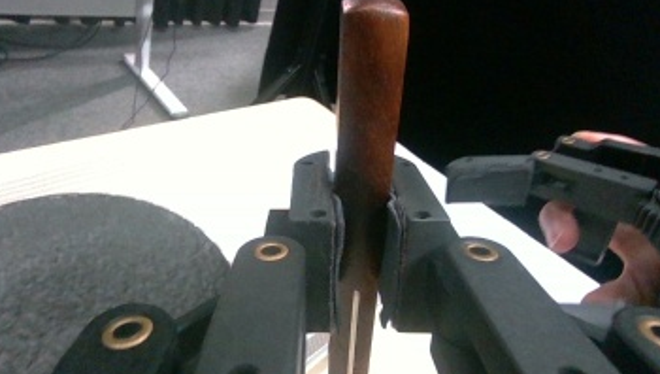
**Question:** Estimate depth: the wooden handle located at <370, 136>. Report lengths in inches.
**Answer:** 3.2 inches

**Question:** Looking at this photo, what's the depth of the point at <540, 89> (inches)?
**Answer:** 35.4 inches

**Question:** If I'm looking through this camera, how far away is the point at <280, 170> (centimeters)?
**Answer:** 45.4 centimeters

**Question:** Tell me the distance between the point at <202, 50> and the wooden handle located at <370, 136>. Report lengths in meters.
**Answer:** 2.277 meters

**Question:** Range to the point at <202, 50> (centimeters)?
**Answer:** 212.9 centimeters

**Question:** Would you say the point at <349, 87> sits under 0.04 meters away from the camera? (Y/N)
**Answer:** N

